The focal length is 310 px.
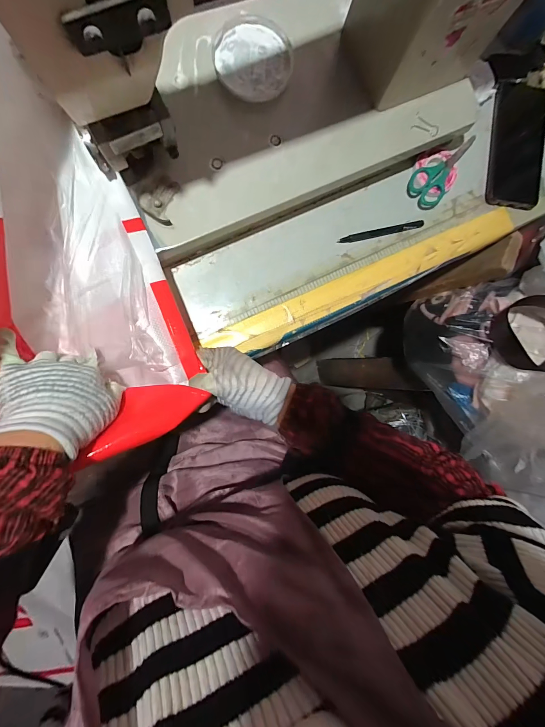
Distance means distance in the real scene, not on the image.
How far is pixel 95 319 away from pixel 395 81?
42.6cm

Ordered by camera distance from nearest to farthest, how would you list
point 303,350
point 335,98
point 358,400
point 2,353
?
point 2,353, point 335,98, point 303,350, point 358,400

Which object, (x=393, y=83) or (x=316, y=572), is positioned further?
(x=393, y=83)

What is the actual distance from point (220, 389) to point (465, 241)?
16.06 inches

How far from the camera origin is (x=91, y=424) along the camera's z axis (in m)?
0.289

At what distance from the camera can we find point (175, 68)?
353mm

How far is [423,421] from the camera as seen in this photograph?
82.3 cm

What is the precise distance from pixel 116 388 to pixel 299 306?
24.9cm

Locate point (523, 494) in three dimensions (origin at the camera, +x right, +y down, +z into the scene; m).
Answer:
(0.430, 0.225, 0.531)

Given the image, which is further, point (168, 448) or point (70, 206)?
point (168, 448)

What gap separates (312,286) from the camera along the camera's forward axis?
430 millimetres

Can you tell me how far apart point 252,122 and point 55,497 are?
0.430 meters

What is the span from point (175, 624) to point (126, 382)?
25.8cm

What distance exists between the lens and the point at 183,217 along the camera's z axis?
357mm

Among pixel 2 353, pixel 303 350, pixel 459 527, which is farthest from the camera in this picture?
pixel 303 350

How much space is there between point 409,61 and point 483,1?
0.213ft

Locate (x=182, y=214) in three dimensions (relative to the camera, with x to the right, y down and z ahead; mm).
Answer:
(-103, -171, 357)

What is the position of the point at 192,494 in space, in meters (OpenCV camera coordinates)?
(-0.107, 0.174, 0.412)

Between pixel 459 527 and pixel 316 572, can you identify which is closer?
pixel 316 572

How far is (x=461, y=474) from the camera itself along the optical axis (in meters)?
0.310

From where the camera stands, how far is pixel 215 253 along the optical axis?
1.356ft

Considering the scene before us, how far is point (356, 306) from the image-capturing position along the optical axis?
440 millimetres

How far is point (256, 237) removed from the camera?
41.9 cm
